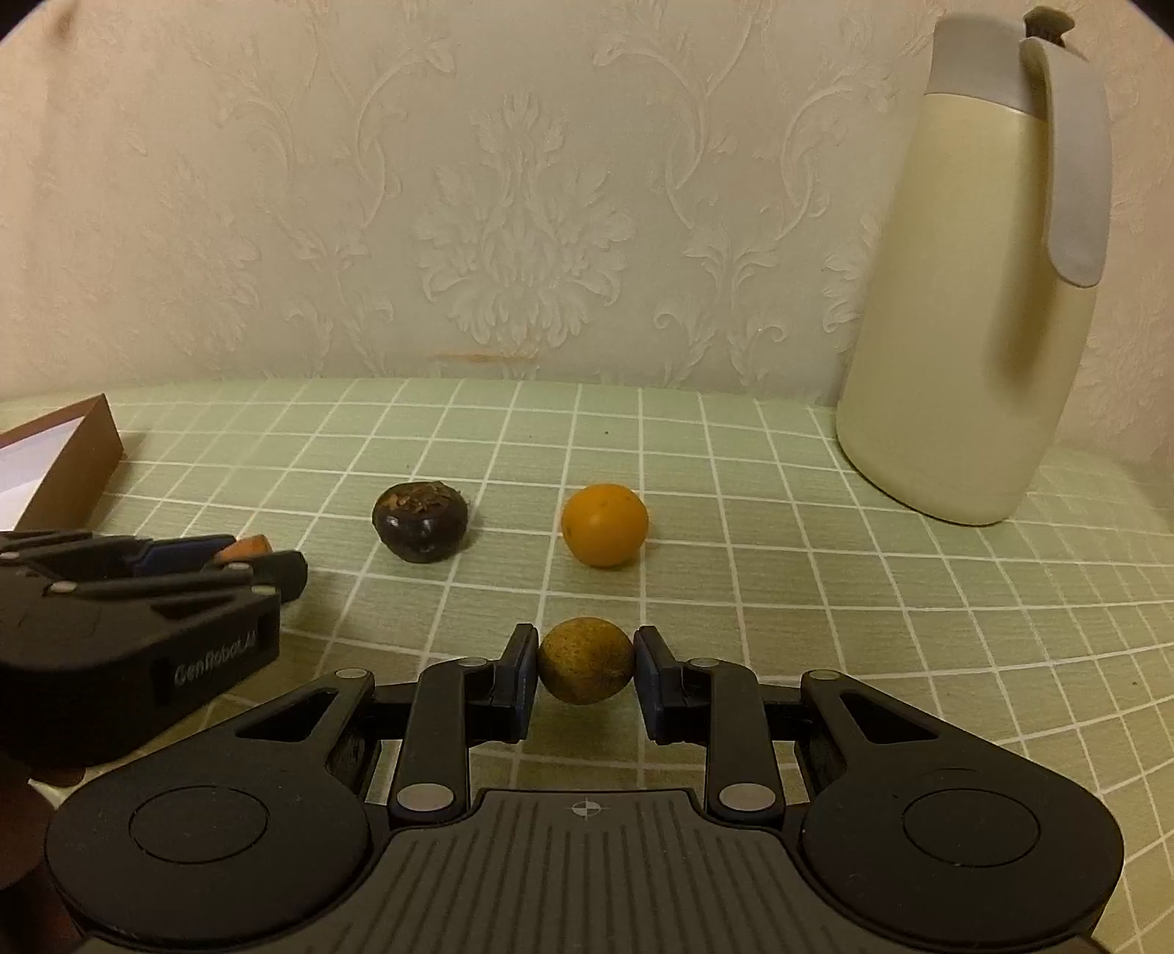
Query: If the image is rotated 180 degrees, which side of the dark fruit @ 422,521 does the orange fruit @ 605,518 end up on: left or right?
1: left 2: right
Result: 1: left
Query: Would shifting the orange fruit @ 605,518 a little to the right in the picture bring it closer to the dark fruit @ 422,521 there?
1: no 2: yes
Result: 1: no
